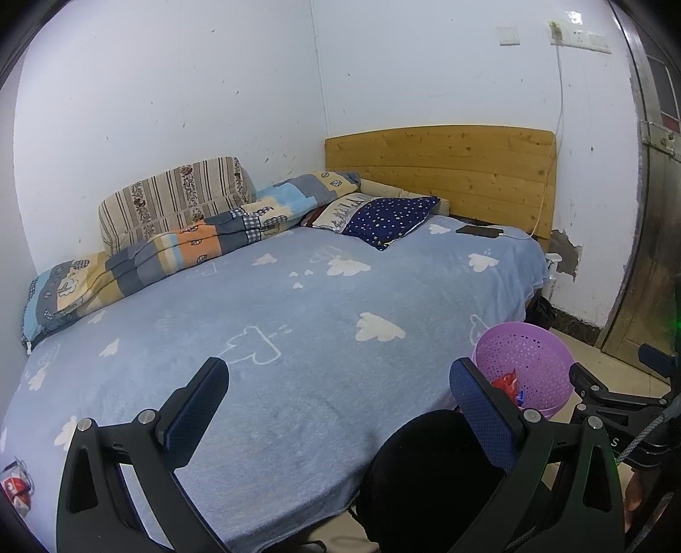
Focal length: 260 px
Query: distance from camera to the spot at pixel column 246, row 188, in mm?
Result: 1168 mm
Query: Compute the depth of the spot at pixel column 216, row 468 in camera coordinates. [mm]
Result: 256 mm
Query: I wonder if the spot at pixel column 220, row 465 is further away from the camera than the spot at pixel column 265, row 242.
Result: No
